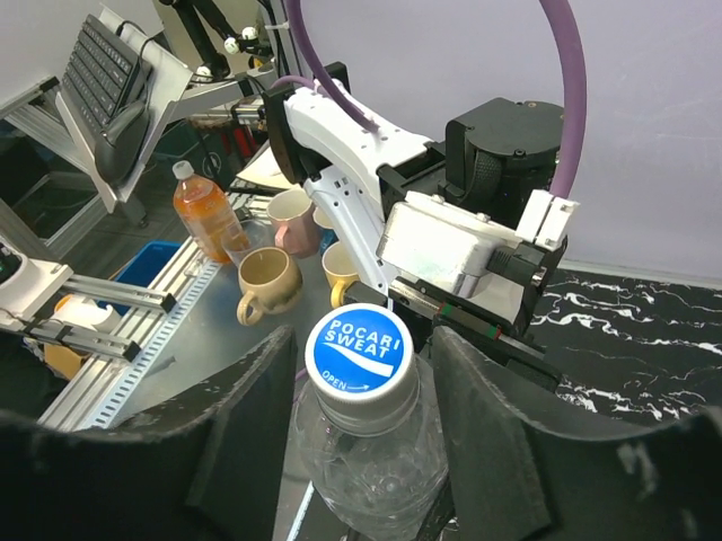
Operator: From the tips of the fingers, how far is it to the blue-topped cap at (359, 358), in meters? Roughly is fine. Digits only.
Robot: 0.03
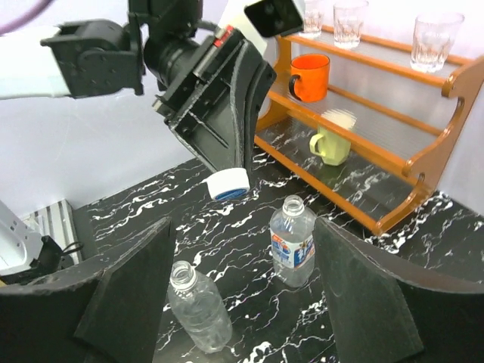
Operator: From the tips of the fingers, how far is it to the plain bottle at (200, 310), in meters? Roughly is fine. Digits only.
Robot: 0.27
